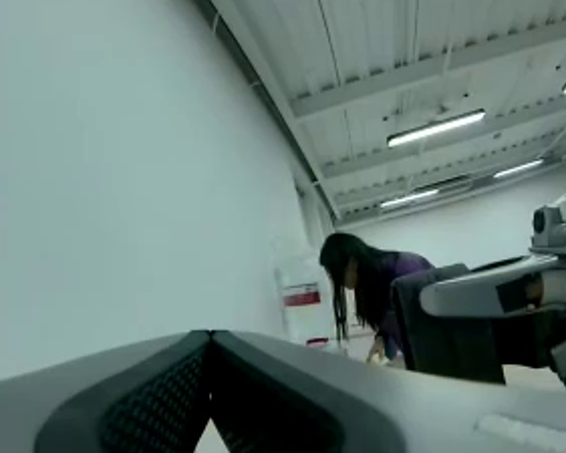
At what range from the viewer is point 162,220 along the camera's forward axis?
2.428 feet

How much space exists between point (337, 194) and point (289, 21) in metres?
3.233

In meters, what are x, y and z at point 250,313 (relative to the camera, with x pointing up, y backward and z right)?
(-0.339, -1.176, -0.117)

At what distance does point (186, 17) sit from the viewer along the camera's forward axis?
48.60 inches

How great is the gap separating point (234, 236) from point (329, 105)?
73.96 inches

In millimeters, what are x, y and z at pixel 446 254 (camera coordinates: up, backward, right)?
(-483, -4920, 2651)

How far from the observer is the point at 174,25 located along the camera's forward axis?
107.7 centimetres

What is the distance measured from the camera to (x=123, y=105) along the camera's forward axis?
66.1 cm

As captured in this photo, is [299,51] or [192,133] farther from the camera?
[299,51]

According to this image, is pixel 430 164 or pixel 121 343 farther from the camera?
pixel 430 164

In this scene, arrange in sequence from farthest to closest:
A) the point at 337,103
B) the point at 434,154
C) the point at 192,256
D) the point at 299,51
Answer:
1. the point at 434,154
2. the point at 337,103
3. the point at 299,51
4. the point at 192,256

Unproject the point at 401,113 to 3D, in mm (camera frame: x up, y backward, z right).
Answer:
(1187, -3207, 1330)

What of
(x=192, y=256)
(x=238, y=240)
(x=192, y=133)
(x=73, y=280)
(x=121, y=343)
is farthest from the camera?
(x=238, y=240)

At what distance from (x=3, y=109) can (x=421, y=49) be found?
284.3 cm

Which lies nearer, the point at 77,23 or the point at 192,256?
the point at 77,23

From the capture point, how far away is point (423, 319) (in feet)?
0.740

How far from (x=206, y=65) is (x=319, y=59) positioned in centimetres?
118.8

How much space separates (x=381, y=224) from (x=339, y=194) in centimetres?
101.5

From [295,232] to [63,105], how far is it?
76.61 inches

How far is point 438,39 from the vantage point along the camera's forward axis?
7.189 ft

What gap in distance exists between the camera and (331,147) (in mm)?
3675

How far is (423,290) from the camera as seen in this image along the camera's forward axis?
225 millimetres

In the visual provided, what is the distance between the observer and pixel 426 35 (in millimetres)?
2133
